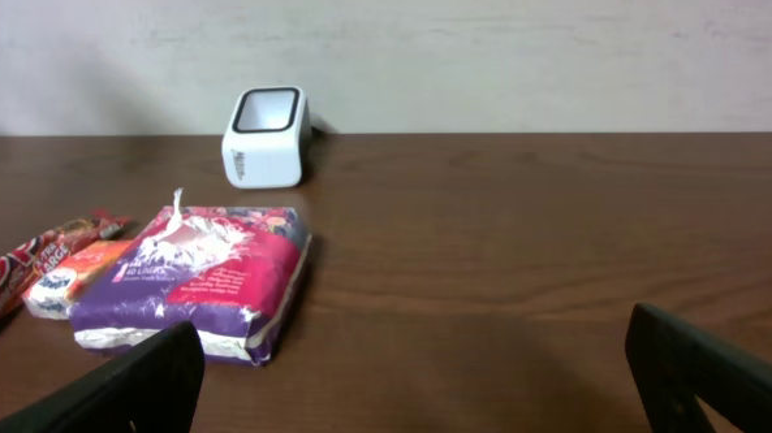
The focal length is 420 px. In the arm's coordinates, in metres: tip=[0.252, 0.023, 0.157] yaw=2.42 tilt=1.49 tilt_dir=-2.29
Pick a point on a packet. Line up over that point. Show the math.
Packet: at (59, 289)
Where the gripper would land: below the image
Gap right in the image ≈ -0.265 m
Gap up in the image ≈ 0.173 m
Image right, in the arm's axes = (cos(yaw), sin(yaw)) = (cos(2.42), sin(2.42)) = (-0.751, 0.661)
Image up, in the arm's axes = (-sin(yaw), cos(yaw)) = (-0.661, -0.751)
Move = gap right × image right + gap up × image up = -0.265 × (-0.751, 0.661) + 0.173 × (-0.661, -0.751) = (0.085, -0.305) m
Goal = tip + move = (0.252, 0.023) + (0.085, -0.305) = (0.337, -0.282) m
Length of the move = √(0.085² + (-0.305)²) = 0.317 m
Already lined up (within 0.02 m)? 0.317 ≥ 0.02, so no
